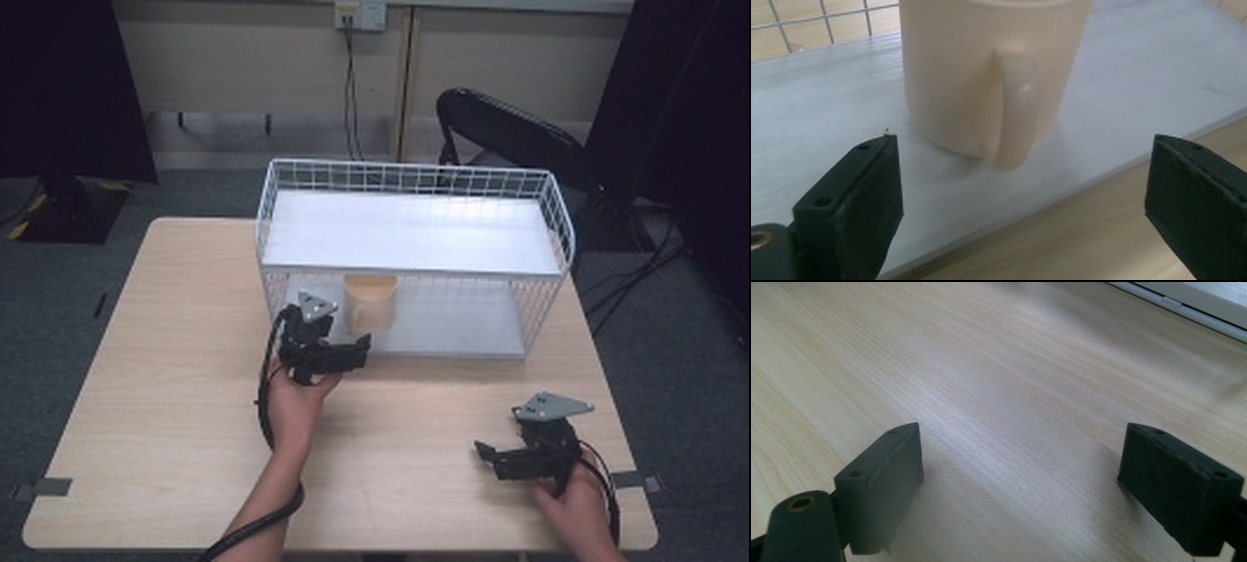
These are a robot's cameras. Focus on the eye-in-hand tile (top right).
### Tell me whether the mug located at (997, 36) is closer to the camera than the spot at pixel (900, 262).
yes

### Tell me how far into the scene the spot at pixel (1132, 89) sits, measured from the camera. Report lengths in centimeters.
about 23.9 centimeters

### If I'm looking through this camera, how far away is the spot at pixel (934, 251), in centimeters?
about 15.8 centimeters

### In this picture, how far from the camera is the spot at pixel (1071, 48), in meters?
about 0.150 meters

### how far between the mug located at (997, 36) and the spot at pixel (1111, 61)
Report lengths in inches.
about 6.0 inches

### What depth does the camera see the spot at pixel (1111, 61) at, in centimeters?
about 25.4 centimeters

